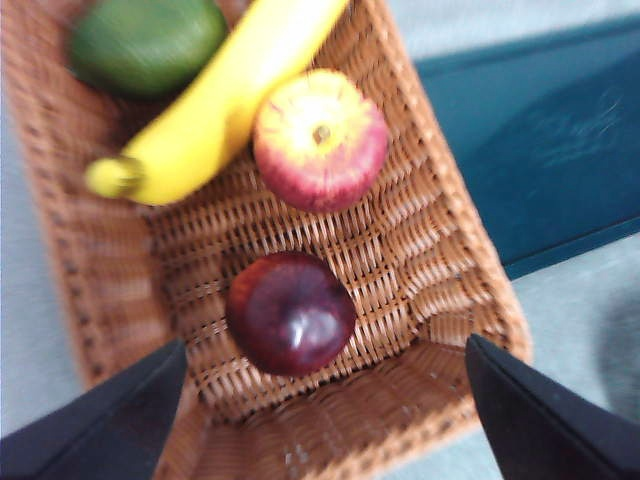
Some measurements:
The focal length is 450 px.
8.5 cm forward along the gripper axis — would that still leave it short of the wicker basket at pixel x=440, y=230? yes
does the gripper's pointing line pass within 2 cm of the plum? no
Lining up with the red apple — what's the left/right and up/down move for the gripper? Move the gripper 0.4 cm to the left and 3.9 cm up.
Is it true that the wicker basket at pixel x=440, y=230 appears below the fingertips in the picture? No.
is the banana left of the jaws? yes
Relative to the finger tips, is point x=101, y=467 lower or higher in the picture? In the picture, point x=101, y=467 appears lower than the finger tips.
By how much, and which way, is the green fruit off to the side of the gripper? Estimate: 9.4 cm to the left.
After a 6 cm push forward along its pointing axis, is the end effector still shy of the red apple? yes
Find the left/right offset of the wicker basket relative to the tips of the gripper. It comes to 6.0 cm to the right.
